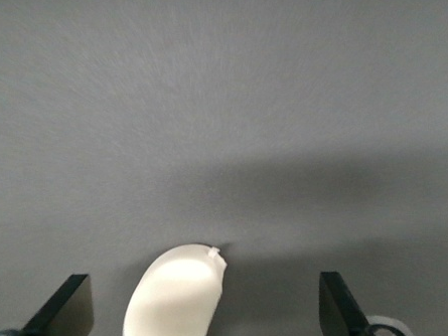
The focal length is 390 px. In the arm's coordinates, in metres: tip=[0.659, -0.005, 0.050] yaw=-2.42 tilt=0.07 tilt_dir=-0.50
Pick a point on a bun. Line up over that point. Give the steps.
Bun: pixel (173, 314)
Spot straight below the gripper: (213, 269)
Error right in the image ≈ -0.019 m
Error up in the image ≈ -0.018 m
Image right, in the arm's axes = (cos(yaw), sin(yaw)) = (cos(-2.42), sin(-2.42)) = (-0.751, -0.661)
Image up, in the arm's axes = (-sin(yaw), cos(yaw)) = (0.661, -0.751)
Move = error right × image right + error up × image up = -0.019 × (-0.751, -0.661) + (-0.018) × (0.661, -0.751) = (0.002, 0.026) m
New position = tip + move = (0.659, -0.005) + (0.002, 0.026) = (0.661, 0.021) m
Length of the move = √(0.002² + 0.026²) = 0.026 m
Lined up to begin with (within 0.02 m)? 0.026 ≥ 0.02, so no
